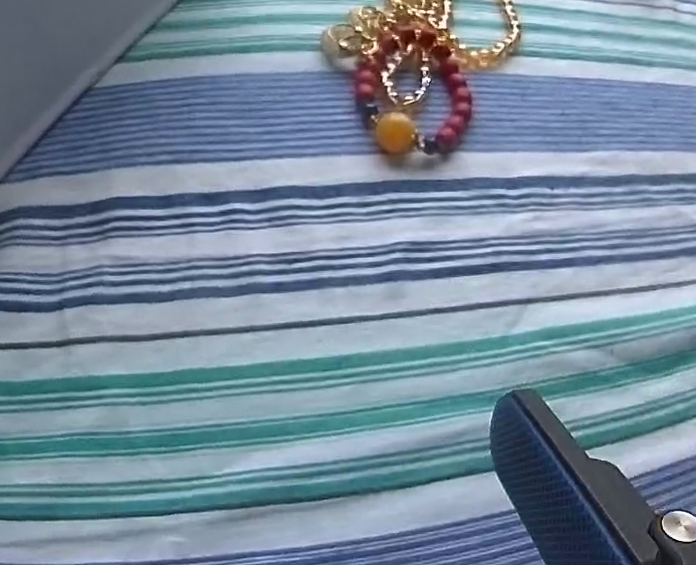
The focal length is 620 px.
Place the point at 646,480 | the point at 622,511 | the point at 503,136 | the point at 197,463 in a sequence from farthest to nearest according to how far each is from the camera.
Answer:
the point at 503,136 → the point at 646,480 → the point at 197,463 → the point at 622,511

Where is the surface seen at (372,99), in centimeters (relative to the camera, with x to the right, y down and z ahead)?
(1.2, -8.2, 27.4)

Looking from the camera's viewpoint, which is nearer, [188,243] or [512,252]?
[188,243]

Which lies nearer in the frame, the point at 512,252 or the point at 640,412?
the point at 640,412

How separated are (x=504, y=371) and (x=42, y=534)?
16.8 cm

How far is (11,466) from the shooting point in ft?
0.577

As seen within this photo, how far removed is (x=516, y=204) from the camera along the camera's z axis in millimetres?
263

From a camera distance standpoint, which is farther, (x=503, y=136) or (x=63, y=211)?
(x=503, y=136)

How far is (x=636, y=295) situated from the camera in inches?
9.85

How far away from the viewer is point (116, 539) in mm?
173

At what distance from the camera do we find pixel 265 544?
0.596 ft

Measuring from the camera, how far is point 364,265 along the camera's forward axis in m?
0.236

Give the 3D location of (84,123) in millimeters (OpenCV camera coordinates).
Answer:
(-114, -69, 248)

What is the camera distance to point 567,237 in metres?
0.260

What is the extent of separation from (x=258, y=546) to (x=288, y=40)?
0.231 metres

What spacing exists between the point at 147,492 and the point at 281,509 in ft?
0.141

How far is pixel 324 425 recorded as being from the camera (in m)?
0.204

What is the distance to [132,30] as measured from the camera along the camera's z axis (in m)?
0.267

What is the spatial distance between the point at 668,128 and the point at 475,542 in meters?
0.245

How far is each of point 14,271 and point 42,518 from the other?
3.70 inches

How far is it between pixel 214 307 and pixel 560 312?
13.5 centimetres

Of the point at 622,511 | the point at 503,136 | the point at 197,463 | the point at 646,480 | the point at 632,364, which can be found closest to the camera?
the point at 622,511

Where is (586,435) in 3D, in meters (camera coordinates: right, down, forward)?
(0.091, 0.058, 0.217)
